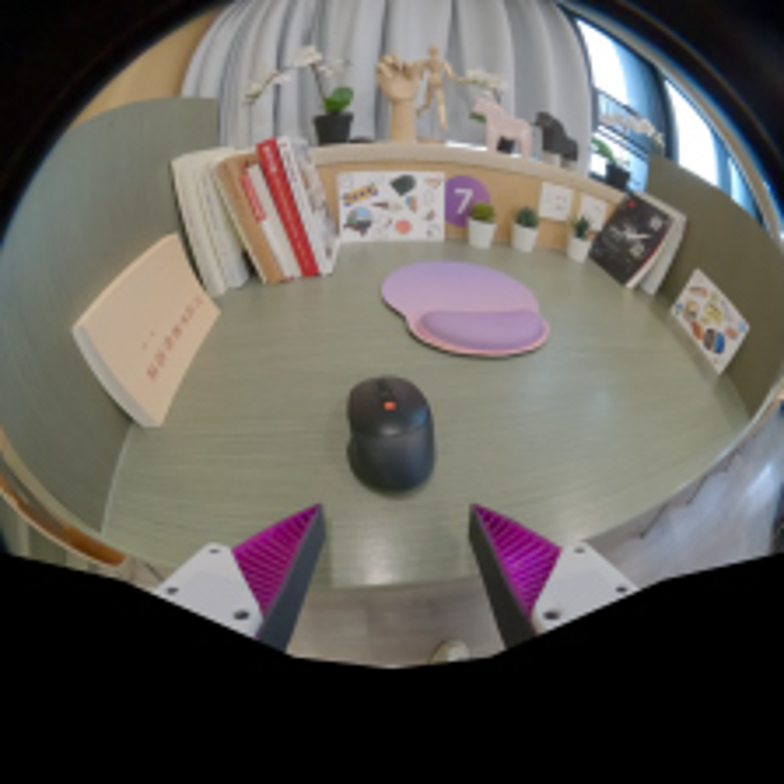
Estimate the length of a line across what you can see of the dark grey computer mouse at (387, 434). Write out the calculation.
Actual span ≈ 5.8 cm
Endpoints: (351, 434), (432, 434)
Apparent span = 432 - 351 = 81 px
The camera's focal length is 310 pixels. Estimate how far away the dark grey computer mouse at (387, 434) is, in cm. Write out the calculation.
Distance = focal length × actual span / apparent span = 310 × 5.8 / 81 = 22.2 cm
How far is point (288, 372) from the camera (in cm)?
31.3
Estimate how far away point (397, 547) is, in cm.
19.4
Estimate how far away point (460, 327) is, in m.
0.33
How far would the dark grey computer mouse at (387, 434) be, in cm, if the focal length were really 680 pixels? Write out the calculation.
Distance = focal length × actual span / apparent span = 680 × 5.8 / 81 = 48.7 cm
